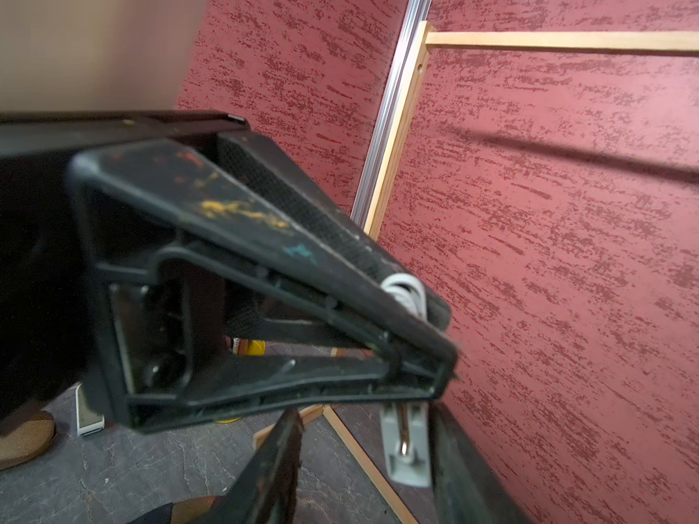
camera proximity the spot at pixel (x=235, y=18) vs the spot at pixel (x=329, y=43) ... The spot at pixel (x=235, y=18).
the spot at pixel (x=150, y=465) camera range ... 42 centimetres.
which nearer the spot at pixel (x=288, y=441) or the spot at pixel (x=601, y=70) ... The spot at pixel (x=288, y=441).
